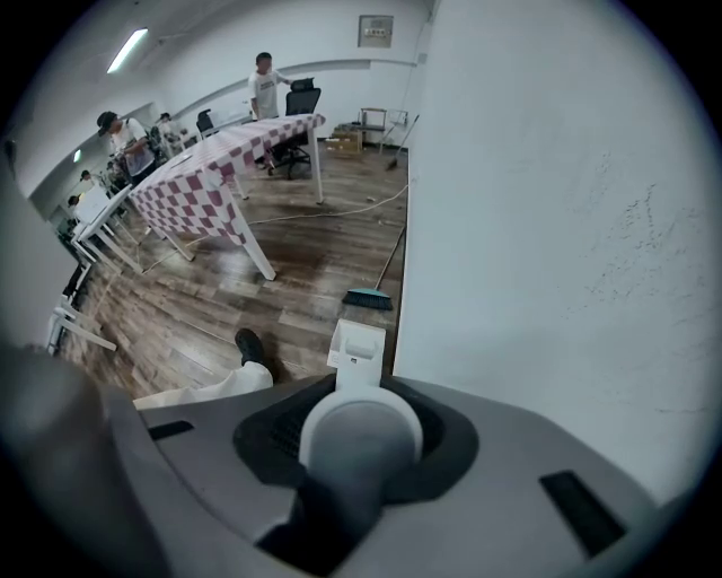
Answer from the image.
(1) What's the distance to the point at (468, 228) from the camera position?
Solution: 348mm, roughly.
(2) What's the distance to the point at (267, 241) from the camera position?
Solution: 1217mm, roughly.
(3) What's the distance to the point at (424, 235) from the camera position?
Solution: 716mm, roughly.
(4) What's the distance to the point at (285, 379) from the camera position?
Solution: 765mm, roughly.
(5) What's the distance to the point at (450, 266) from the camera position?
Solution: 422mm, roughly.
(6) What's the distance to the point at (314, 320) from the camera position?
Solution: 927mm, roughly.
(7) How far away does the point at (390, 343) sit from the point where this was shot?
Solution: Approximately 872mm.
